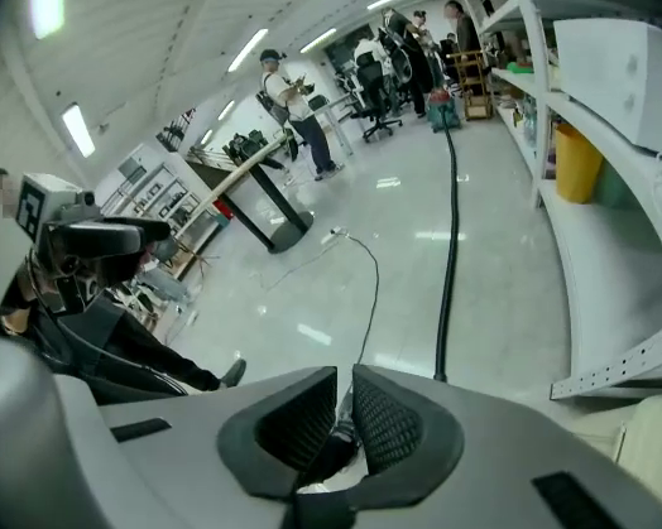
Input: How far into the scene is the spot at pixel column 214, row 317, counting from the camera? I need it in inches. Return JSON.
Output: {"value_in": 67}
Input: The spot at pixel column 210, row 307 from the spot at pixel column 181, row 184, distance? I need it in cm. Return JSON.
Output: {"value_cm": 333}
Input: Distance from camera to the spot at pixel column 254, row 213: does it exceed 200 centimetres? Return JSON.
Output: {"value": true}
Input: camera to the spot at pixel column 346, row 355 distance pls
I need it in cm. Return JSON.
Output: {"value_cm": 83}
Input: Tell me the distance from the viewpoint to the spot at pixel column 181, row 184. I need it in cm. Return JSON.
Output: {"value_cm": 347}
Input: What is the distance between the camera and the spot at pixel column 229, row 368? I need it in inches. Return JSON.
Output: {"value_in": 46}
